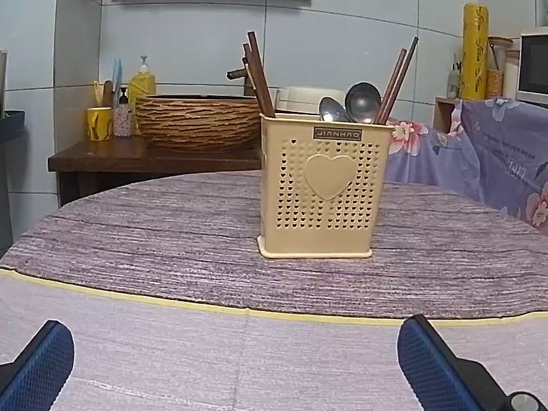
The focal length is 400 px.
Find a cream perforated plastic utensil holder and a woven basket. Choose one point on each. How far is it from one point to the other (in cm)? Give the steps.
Cream perforated plastic utensil holder: at (320, 171), depth: about 42.1 cm
Woven basket: at (171, 121), depth: about 100.7 cm
Offset across the image: about 31.2 cm
Depth offset = 100.7 - 42.1 = 58.6 cm
Total distance = sqrt(offset across the image^2 + depth offset^2) = sqrt(31.2^2 + 58.6^2) = 66.4 cm
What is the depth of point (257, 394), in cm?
24.3
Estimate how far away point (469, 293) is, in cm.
36.6
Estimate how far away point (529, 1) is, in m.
0.989
